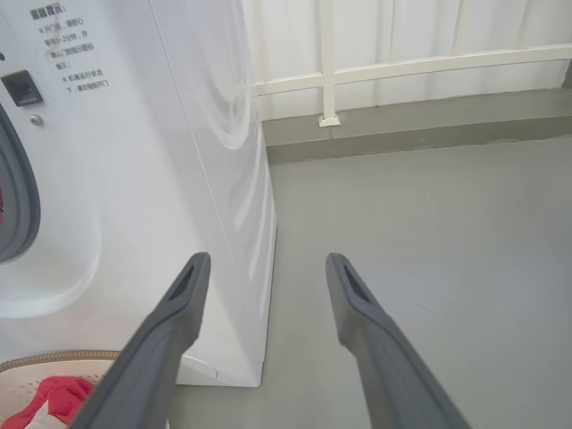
From the viewpoint of this shot, is the point at (198, 233) under 20in away?
A) No B) Yes
-> B
Tell me the depth offset from the point at (183, 74) to the point at (16, 384).
A) 1.1in B) 6.0in C) 3.4in D) 1.9in
-> B
Who is nearer to the camera, the point at (64, 61) or the point at (209, 218)?
A) the point at (64, 61) B) the point at (209, 218)
-> A
Find the depth of the point at (203, 239).
A) 5.4in B) 9.3in C) 16.3in D) 3.1in
-> B
depth from camera for the point at (313, 339)
A) 19.1in B) 9.1in C) 4.4in D) 40.0in
-> A
Find the real distance, not the image one, between the point at (64, 61) and the point at (209, 218).
A) 5.8in B) 8.4in
-> A
